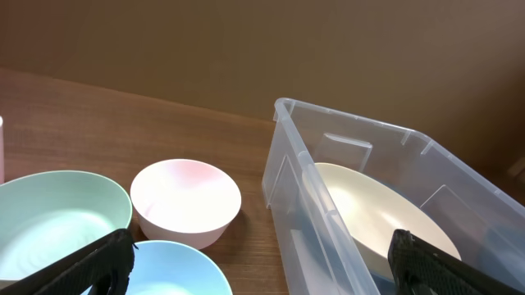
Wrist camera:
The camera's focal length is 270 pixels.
The container at (321,134) lies to the gripper's right.
Per the wrist feed, pointing the jaws at the light blue bowl at (174,270) needs a move down.
The left/right gap between the gripper fingers and the pink bowl at (184,193) measures 101 mm to the left.
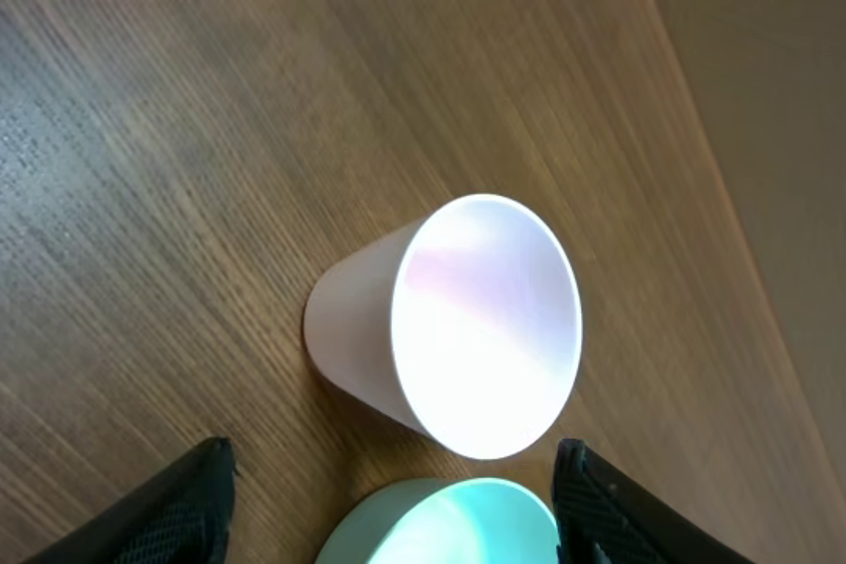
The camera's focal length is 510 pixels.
The light blue bowl at (473,522) lies to the gripper's right.
Per the wrist feed, pointing the jaws at the light blue bowl at (473,522) needs a move down.
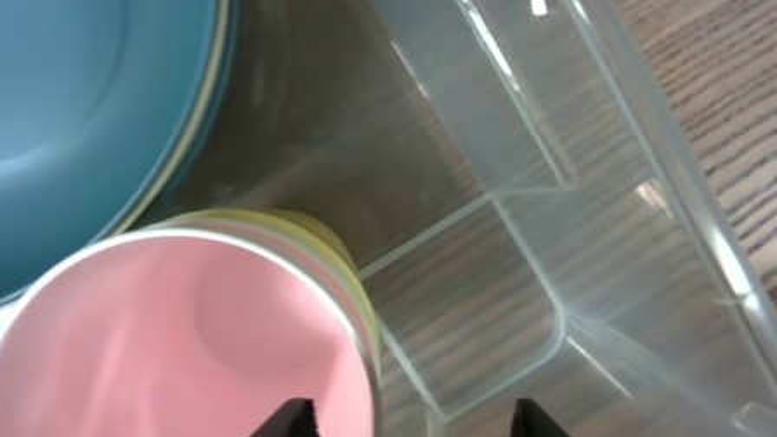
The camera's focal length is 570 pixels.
The blue bowl at (47,19) lies to the gripper's left.
Per the wrist feed, pointing the jaws at the blue bowl at (47,19) needs a move up.
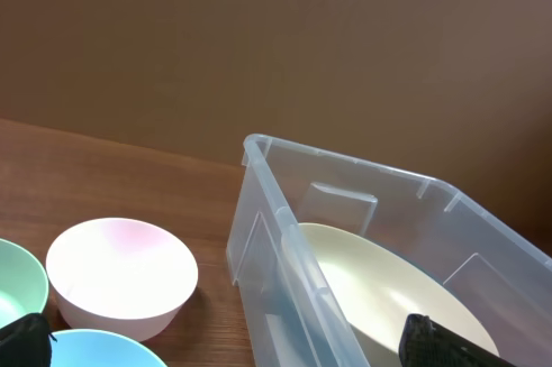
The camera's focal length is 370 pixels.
The container at (308,184) lies to the gripper's right.
